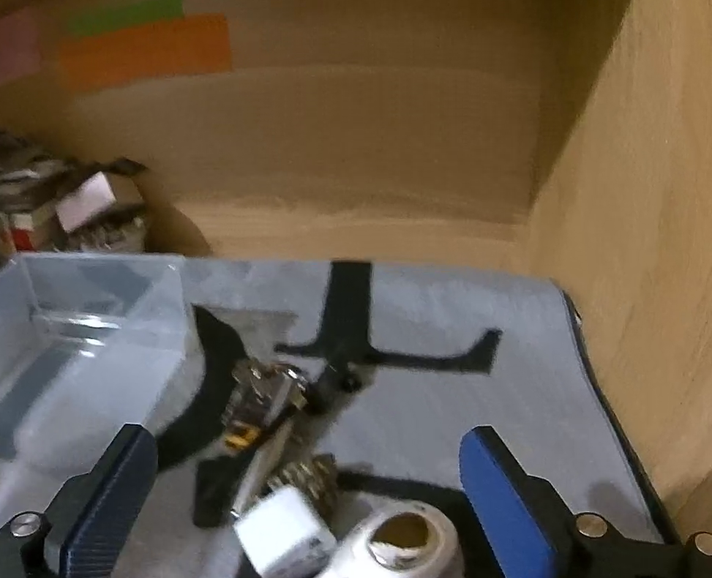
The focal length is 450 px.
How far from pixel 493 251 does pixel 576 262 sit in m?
0.149

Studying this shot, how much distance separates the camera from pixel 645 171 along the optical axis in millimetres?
247

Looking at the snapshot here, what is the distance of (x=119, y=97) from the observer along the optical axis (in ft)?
1.386

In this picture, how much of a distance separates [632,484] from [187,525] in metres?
0.256

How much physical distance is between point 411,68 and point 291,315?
271 millimetres

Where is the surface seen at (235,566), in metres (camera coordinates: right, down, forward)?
(-0.055, 0.134, 0.183)

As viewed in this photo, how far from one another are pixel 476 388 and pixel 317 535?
6.84 inches

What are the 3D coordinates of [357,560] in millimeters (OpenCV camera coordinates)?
(3, 111, 162)

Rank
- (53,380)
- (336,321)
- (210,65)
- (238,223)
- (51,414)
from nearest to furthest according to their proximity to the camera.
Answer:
(51,414) < (53,380) < (336,321) < (210,65) < (238,223)

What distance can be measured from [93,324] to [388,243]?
0.318 m

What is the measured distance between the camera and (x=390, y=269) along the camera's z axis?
0.434 meters

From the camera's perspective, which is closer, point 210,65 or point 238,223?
point 210,65

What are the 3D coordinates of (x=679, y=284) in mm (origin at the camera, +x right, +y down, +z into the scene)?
(189, -6, 213)

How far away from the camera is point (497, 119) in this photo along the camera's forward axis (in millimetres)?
433

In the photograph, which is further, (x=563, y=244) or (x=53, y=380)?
(x=563, y=244)

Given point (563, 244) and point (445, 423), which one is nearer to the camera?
point (445, 423)

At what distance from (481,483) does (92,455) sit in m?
0.241

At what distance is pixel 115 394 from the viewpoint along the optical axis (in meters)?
0.282

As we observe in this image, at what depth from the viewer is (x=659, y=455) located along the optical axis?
212mm

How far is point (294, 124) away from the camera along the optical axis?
444mm

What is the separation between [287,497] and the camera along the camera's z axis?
0.605 feet

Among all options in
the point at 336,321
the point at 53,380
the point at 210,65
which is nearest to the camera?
the point at 53,380

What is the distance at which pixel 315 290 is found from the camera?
41.3 centimetres
